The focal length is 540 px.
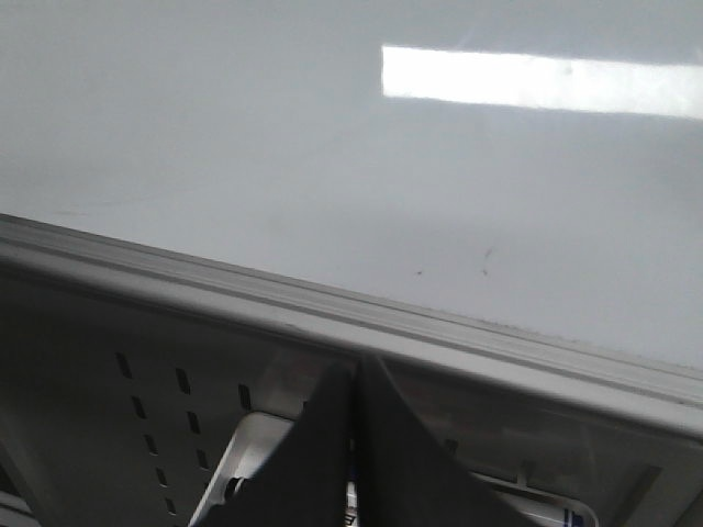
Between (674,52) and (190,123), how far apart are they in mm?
188

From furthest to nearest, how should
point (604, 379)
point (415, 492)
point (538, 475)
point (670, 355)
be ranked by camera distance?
1. point (538, 475)
2. point (604, 379)
3. point (670, 355)
4. point (415, 492)

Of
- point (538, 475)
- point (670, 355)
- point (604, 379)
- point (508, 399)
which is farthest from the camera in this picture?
point (538, 475)

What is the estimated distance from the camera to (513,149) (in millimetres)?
203

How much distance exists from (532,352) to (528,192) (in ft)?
0.202

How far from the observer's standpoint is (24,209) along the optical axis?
8.87 inches

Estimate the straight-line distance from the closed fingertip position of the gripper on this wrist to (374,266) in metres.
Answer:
0.090

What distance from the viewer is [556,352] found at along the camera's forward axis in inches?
8.28

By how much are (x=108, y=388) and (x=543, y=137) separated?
29.2 centimetres

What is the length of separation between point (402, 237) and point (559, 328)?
0.211ft

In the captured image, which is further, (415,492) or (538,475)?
(538,475)

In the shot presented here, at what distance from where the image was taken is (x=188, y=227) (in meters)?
0.215

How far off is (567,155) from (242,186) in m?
0.125

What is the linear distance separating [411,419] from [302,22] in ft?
0.602

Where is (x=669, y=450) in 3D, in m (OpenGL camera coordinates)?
(0.134, -0.085, -0.231)

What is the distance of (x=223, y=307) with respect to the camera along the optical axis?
0.247m

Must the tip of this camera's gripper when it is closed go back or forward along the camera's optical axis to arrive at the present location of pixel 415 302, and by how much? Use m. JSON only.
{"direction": "forward", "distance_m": 0.079}

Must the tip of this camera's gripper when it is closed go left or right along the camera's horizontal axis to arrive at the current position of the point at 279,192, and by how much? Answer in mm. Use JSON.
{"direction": "left", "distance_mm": 31}

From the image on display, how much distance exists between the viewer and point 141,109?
22.7 cm

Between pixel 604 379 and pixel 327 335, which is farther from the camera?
pixel 327 335

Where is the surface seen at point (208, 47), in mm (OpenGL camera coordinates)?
(-62, 85, -226)

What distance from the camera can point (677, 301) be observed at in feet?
0.614

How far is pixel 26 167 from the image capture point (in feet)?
0.754

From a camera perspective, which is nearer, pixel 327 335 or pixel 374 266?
pixel 374 266

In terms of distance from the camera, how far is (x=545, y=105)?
8.00 inches

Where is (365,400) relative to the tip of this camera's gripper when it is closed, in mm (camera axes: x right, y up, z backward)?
(1, 6, 23)

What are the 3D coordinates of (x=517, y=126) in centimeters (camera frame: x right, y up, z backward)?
(6.1, 4.7, -20.4)
